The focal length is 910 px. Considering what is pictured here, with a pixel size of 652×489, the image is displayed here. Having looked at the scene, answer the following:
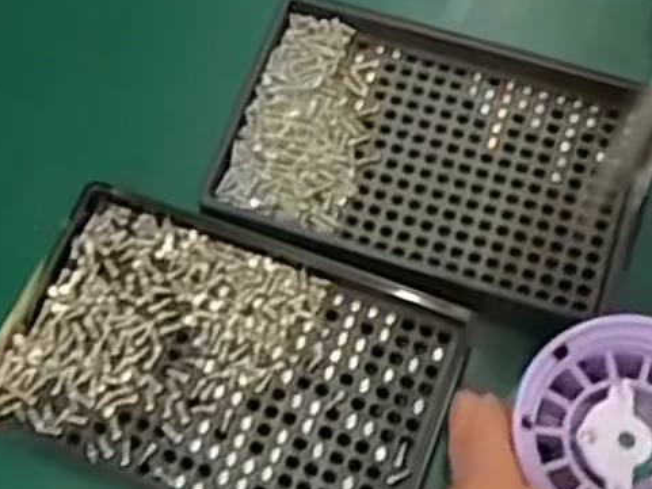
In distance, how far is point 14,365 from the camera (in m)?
0.288

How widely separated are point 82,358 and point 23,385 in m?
0.020

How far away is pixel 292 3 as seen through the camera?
333mm

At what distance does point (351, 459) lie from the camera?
27.8cm

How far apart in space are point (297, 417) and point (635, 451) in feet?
0.327

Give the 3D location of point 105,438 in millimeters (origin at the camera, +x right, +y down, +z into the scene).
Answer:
(-69, 60, 281)

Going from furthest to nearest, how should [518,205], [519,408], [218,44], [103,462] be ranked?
[218,44] > [518,205] > [103,462] > [519,408]

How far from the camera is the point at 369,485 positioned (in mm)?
275

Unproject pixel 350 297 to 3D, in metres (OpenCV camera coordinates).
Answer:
(0.008, 0.017, 0.297)

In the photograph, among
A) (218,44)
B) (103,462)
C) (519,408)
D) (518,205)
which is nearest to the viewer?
(519,408)

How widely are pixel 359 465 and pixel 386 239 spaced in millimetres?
76

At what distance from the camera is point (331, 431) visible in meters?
0.281

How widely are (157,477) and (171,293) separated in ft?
0.194

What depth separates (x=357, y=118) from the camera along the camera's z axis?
0.322m

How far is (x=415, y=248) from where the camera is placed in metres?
0.305

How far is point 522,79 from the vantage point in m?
0.326

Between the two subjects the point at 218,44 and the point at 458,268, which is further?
the point at 218,44

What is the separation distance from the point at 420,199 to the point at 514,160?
1.40 inches

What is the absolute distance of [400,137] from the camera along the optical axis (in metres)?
0.320

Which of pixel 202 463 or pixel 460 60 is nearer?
pixel 202 463

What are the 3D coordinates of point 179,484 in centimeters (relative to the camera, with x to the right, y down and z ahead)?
(-4.5, 7.3, 27.6)

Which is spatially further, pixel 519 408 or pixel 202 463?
pixel 202 463

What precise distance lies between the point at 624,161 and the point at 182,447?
6.84 inches
